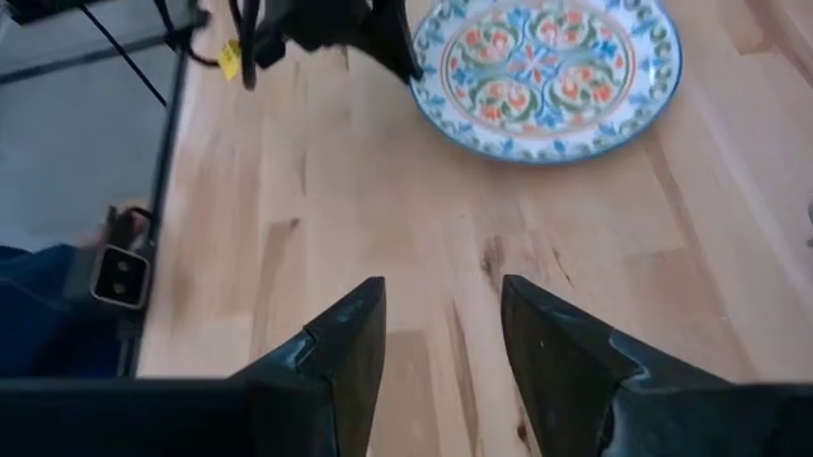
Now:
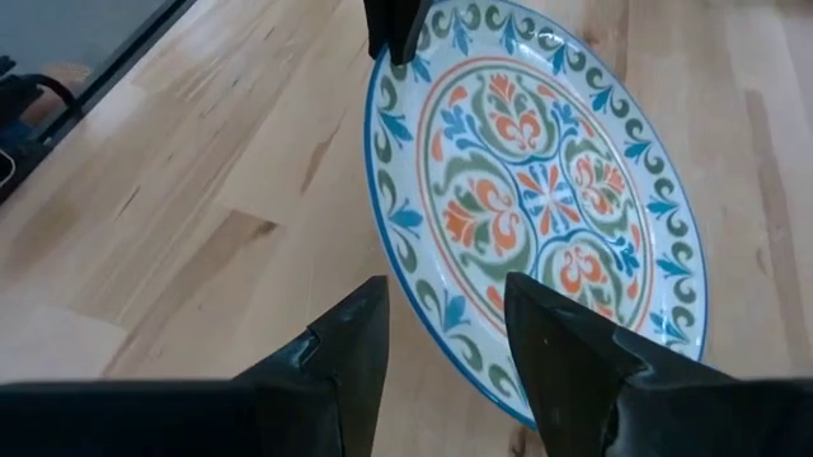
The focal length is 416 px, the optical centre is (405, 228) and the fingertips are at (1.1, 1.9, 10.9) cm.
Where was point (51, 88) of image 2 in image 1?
[138, 212]
